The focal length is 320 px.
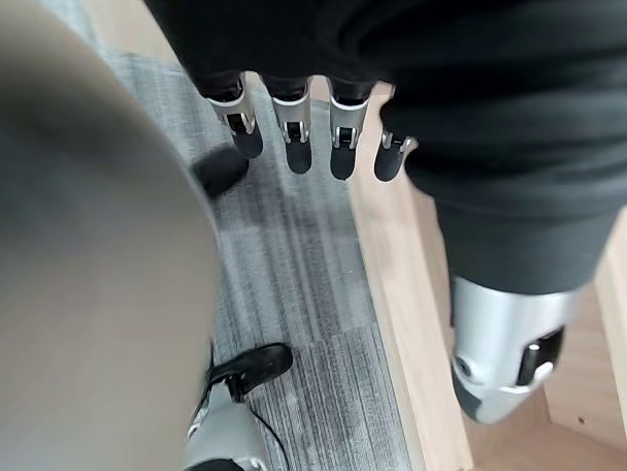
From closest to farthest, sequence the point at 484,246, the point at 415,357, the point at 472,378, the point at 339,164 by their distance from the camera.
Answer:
the point at 484,246 → the point at 472,378 → the point at 339,164 → the point at 415,357

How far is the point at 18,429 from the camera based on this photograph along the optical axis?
0.347ft

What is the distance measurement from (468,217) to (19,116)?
0.528ft

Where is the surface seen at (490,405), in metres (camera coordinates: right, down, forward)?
(0.051, 0.049, 0.091)

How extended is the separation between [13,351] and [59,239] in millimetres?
43

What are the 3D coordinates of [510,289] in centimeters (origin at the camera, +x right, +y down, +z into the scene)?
(4.2, 1.2, 6.7)

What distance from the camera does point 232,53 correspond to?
3.12 inches

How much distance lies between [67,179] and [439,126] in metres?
0.148

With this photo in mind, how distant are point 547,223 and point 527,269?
0.036 feet

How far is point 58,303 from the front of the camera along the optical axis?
0.124 metres

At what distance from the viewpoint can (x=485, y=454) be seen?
607mm

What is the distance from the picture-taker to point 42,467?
4.32 inches

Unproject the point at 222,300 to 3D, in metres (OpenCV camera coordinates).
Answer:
(-0.168, 0.119, 0.592)

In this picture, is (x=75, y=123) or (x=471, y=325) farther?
(x=75, y=123)

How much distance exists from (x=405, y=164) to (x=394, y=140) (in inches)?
3.12

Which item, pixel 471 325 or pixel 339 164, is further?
pixel 339 164

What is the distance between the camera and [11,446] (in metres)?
0.103

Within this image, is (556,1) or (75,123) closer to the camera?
(556,1)

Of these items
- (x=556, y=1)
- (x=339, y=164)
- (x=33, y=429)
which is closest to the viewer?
(x=556, y=1)

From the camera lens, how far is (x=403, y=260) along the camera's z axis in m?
0.628

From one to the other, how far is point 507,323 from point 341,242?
60.1 cm

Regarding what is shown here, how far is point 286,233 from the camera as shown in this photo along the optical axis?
642 mm

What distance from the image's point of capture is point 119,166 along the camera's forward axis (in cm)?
15.9
